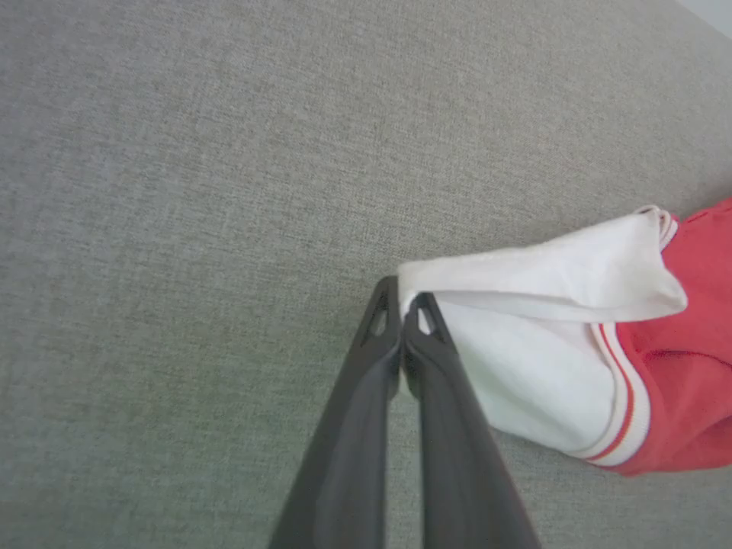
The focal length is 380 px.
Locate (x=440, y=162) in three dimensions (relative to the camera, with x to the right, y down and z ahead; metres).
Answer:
(0.032, -0.048, 0.155)

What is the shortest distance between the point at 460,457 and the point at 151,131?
13.8cm

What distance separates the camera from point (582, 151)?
17.9cm

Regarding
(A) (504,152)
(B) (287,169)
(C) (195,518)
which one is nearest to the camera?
(C) (195,518)

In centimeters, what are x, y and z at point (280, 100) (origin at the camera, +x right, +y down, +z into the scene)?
(-3.3, -6.8, 14.3)

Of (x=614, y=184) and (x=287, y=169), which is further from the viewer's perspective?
(x=614, y=184)

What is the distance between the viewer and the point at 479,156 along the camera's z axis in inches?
6.33

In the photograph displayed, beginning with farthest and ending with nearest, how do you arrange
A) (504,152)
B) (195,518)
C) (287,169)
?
(504,152) > (287,169) > (195,518)

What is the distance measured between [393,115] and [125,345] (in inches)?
5.08

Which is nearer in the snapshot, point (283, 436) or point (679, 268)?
point (283, 436)

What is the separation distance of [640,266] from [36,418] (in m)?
0.20

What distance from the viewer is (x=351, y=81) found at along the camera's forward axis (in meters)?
0.15

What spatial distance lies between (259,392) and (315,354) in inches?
0.84

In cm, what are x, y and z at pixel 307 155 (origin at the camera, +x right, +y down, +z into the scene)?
(-2.2, -4.6, 14.1)

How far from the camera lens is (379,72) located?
0.516ft

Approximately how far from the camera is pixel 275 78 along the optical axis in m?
0.14

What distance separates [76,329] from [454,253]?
130 millimetres

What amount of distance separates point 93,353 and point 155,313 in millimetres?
20

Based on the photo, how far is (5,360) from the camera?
109 millimetres

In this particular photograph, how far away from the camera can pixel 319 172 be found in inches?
5.56

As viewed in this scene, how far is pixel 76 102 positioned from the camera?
12.5 cm

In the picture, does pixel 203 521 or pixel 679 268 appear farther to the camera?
pixel 679 268

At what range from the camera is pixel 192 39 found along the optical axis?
0.14 m
